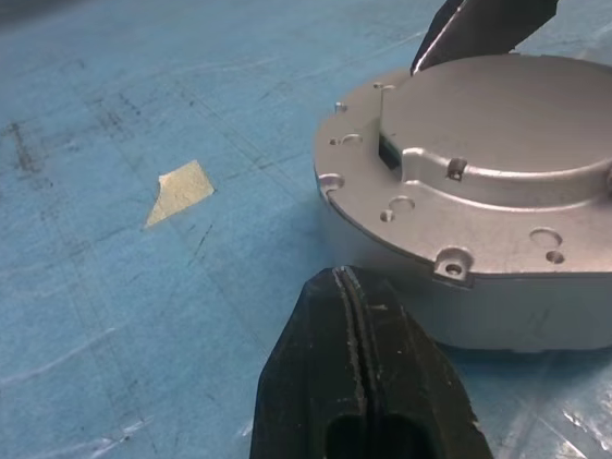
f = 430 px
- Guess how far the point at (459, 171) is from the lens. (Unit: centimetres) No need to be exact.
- approximately 9 centimetres
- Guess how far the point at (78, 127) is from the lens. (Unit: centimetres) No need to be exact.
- approximately 22 centimetres
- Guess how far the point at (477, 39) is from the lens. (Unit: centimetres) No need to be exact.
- approximately 13 centimetres
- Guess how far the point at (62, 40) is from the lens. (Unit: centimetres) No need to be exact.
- approximately 30 centimetres
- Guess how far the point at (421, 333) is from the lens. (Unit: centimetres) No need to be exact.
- approximately 7 centimetres
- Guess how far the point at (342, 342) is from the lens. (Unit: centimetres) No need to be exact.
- approximately 7 centimetres
